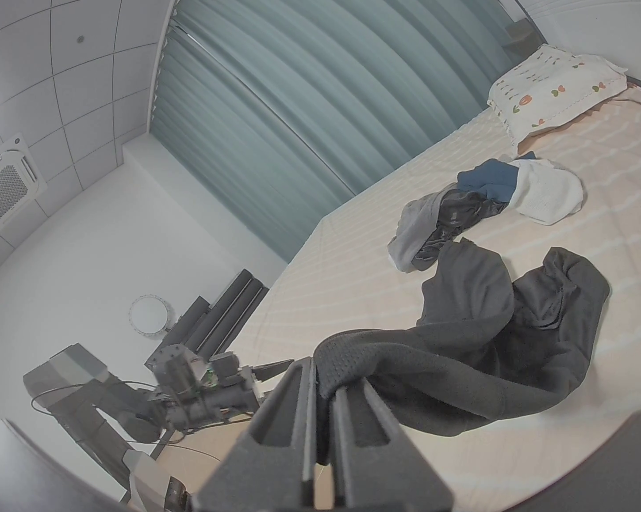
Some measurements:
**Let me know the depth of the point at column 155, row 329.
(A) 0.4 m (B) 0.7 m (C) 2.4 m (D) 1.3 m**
C

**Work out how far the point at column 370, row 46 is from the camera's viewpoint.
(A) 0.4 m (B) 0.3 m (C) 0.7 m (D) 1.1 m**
D

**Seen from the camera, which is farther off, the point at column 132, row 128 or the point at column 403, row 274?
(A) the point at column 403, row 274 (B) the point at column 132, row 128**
B

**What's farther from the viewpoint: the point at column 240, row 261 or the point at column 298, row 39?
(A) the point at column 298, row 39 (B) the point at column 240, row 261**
B

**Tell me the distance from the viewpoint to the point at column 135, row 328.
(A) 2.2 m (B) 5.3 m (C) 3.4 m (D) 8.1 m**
A

